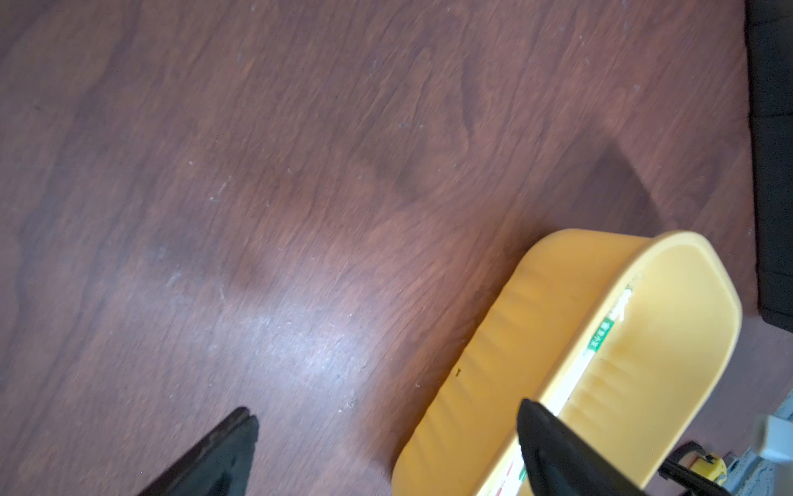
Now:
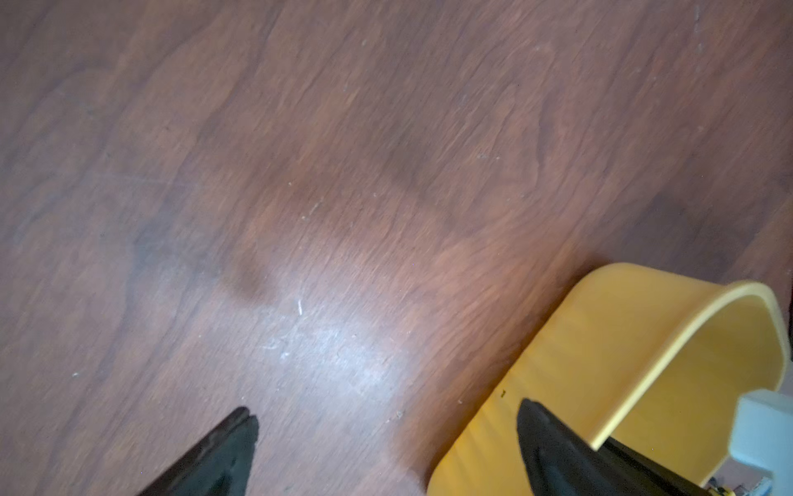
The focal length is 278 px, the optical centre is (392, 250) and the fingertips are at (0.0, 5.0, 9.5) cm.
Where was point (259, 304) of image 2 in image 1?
[173, 294]
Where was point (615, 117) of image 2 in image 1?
[544, 78]
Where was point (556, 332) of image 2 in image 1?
[507, 306]
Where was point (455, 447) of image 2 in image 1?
[416, 434]
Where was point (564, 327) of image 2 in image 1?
[515, 300]
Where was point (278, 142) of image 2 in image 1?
[171, 118]
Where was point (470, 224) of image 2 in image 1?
[401, 197]
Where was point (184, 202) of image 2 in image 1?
[70, 188]
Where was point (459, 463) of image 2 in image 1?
[418, 448]
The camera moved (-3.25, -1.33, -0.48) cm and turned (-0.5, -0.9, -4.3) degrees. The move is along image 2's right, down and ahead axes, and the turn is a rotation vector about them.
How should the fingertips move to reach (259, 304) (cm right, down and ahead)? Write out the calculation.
Match in image 1: (173, 294)
Lens distortion: small
Corrected for the turn = (173, 294) rotated by (0.5, 0.9, 4.3) degrees = (178, 275)
Parallax in x = 178 - 259 = -81 px
Pixels from centre = 178 - 392 = -214 px
Depth = (focal length * move right - pixels from centre * move ahead) / parallax = (278 * (-3.25) - (-214) * (-0.48)) / (-81) = (-903.5 - 102.72) / (-81) = -1006.22 / (-81) = 12.4 cm
Right of the camera = (x - centre x) * depth / focal length = (259 - 392) * 12.4 / 278 = -5.9 cm
Down from the camera = (y - centre y) * depth / focal length = (304 - 250) * 12.4 / 278 = 2.4 cm
Offset = (right, down, depth) - fingertips = (-5.9, 2.4, 12.4) - (0.0, 5.0, 9.5) = (-5.9, -2.6, 2.9) cm
Between the fingers? no
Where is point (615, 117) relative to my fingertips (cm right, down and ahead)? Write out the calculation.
Match in image 1: (544, 78)
Lens distortion: small
Corrected for the turn = (544, 78) rotated by (0.5, 0.9, 4.3) degrees = (563, 85)
Parallax in x = 563 - 615 = -52 px
Pixels from centre = 563 - 392 = 171 px
Depth = (focal length * move right - pixels from centre * move ahead) / parallax = (278 * (-3.25) - 171 * (-0.48)) / (-52) = (-903.5 - (-82.08)) / (-52) = -821.42 / (-52) = 15.8 cm
Right of the camera: about 12.7 cm
Down from the camera: about -7.1 cm
Offset = (right, down, depth) - fingertips = (12.7, -7.1, 15.8) - (0.0, 5.0, 9.5) = (12.7, -12.1, 6.3) cm
Between the fingers? no
